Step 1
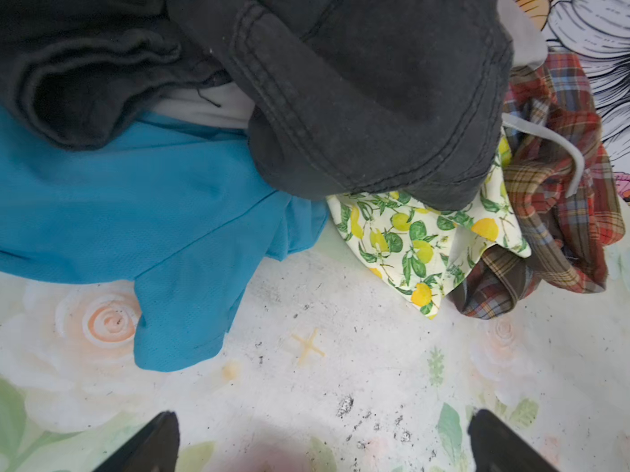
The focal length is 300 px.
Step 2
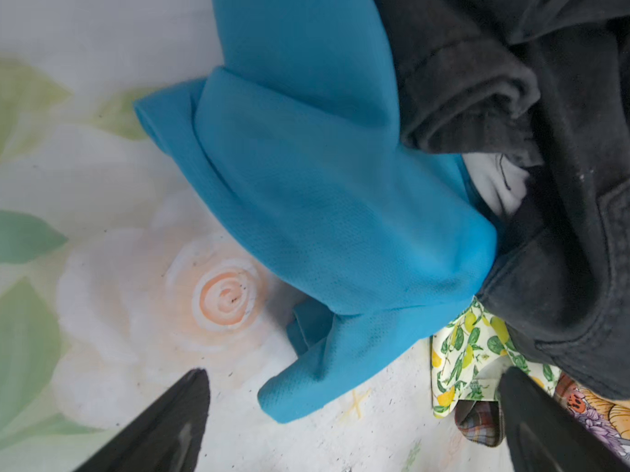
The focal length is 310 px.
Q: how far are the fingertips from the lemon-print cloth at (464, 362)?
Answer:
0.254 meters
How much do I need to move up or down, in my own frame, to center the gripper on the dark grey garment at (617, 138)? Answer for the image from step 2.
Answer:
Up 0.054 meters
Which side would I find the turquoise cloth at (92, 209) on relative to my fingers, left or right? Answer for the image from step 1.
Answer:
Left
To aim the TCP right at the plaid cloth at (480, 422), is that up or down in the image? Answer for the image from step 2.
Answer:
Down
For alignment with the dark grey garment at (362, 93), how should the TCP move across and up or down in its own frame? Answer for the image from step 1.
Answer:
Right 0.019 meters / up 0.089 meters
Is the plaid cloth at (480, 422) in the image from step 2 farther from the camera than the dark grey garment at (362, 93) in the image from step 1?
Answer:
Yes
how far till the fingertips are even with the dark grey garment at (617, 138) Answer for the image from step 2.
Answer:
0.074 meters
